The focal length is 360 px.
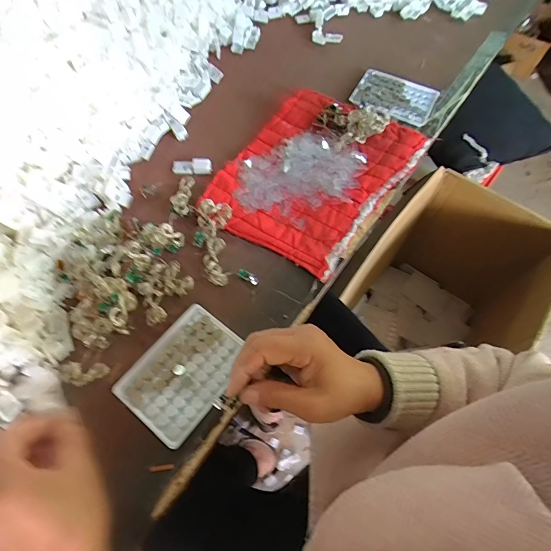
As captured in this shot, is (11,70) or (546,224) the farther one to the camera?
(546,224)

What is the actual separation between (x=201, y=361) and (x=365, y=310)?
0.76 metres

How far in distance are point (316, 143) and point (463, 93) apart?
31.2cm

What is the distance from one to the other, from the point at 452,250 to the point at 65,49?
3.242ft

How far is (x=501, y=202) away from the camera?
82.4 centimetres

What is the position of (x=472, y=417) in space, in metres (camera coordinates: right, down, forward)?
(0.141, 0.102, 0.260)

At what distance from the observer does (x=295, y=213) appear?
506 millimetres

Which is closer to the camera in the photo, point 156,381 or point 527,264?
point 156,381

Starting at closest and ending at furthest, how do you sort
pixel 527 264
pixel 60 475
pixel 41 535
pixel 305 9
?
1. pixel 41 535
2. pixel 60 475
3. pixel 305 9
4. pixel 527 264

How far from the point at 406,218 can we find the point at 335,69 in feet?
1.58

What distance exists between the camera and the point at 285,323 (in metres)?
0.44

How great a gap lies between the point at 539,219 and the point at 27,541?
3.200 ft

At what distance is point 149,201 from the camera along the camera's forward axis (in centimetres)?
52.0

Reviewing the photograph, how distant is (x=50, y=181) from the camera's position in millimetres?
480

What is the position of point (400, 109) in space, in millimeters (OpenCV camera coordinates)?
(206, -274, 599)

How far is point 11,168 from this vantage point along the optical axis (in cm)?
45.6

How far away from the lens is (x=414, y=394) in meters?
0.32

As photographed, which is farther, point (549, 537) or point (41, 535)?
point (41, 535)

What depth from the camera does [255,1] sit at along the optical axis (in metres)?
0.74

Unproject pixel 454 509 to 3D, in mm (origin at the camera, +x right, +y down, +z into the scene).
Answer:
(98, 128, 198)

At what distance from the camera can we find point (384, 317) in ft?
3.50

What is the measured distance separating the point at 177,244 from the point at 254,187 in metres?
0.14

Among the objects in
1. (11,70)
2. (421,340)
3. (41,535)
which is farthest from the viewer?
(421,340)
